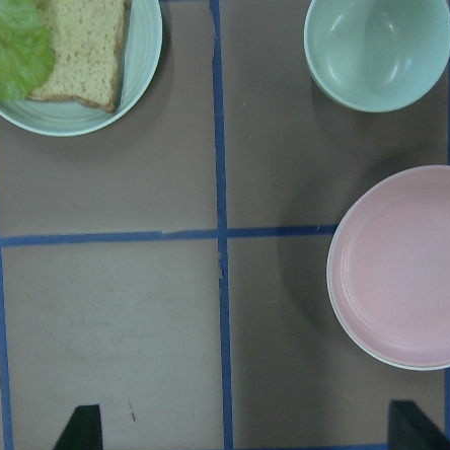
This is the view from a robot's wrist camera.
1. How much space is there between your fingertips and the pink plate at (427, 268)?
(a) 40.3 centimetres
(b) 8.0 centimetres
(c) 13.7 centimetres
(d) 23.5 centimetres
a
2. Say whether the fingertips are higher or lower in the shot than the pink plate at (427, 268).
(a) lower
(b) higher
a
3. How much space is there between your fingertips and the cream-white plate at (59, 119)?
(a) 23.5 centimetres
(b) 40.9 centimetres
b
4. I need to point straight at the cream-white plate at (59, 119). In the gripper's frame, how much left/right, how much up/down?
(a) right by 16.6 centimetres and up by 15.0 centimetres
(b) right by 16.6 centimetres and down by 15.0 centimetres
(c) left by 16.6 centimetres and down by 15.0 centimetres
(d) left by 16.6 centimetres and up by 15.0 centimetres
d
